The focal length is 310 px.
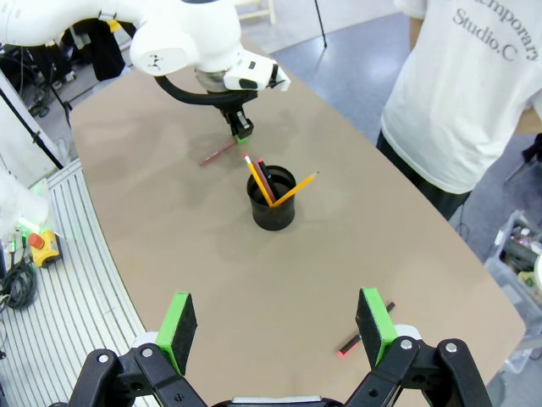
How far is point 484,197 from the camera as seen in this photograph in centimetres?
162.3

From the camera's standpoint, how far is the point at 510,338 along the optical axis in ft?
1.462

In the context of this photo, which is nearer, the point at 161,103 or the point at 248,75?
the point at 248,75

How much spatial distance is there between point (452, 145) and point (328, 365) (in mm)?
544

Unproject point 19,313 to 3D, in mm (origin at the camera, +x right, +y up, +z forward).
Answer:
(-726, -292, 637)

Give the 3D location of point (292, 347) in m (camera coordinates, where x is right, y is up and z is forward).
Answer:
(0.036, -0.228, 0.484)

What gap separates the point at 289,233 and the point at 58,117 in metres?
2.589

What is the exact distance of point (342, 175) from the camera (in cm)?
62.8

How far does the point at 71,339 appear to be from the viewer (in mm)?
614

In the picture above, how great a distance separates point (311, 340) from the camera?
48.8 cm

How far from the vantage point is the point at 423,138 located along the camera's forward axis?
0.681 meters

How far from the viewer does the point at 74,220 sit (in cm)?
76.7

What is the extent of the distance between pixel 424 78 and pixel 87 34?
1.779 m

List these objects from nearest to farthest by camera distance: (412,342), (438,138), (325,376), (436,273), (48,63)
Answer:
(412,342), (325,376), (436,273), (438,138), (48,63)

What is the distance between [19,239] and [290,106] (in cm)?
85.1

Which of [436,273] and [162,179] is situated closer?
[436,273]

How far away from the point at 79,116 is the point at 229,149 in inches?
20.26

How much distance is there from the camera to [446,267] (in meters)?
0.526

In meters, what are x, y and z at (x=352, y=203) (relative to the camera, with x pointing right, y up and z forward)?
(0.162, 0.016, 0.598)

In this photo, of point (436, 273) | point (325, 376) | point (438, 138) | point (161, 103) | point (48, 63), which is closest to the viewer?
point (325, 376)

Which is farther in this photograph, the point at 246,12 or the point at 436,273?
the point at 246,12

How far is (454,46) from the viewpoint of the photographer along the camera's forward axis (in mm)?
473

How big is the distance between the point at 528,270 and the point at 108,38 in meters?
2.761
